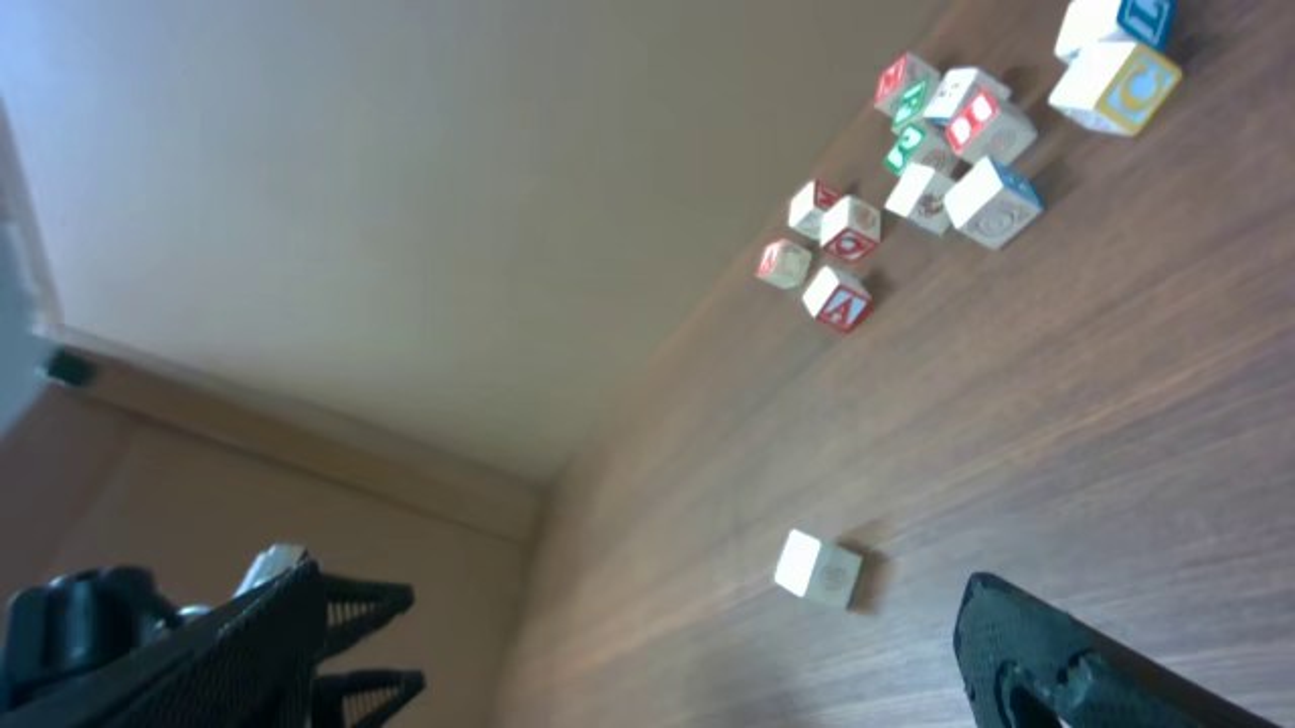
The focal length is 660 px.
The pale red-edged cube at pixel <838, 302> appears at a camera distance of 43.3 cm.
The range from the camera to the green-faced cube at pixel <919, 148> is 40.0 cm.
The true width of the pale red-edged cube at pixel <838, 302> is 4.2 cm.
The 3D distance between the pale red-edged cube at pixel <838, 302> and the green-faced cube at pixel <919, 148> comes to 10.5 cm.
